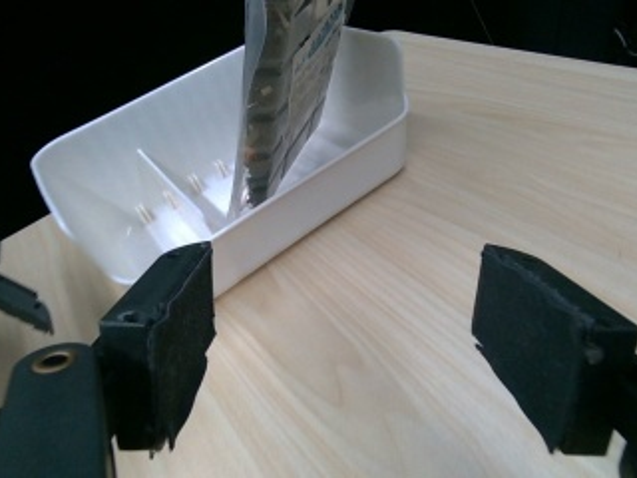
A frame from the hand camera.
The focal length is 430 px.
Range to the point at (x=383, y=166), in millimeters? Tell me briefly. Approximately 309mm.
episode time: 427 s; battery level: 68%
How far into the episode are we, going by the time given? The episode time given is 427 s.
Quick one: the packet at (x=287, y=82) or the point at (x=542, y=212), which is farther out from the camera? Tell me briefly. Farther: the point at (x=542, y=212)
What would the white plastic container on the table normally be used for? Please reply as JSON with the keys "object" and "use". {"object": "white plastic container", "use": "holding and organising small items"}
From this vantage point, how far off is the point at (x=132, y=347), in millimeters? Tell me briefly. I'd say 65mm.
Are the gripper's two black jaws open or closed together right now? The gripper's jaws are open, with a wide gap between them.
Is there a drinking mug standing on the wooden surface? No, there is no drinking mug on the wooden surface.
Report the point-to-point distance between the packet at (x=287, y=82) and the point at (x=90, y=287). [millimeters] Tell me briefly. Approximately 220mm.
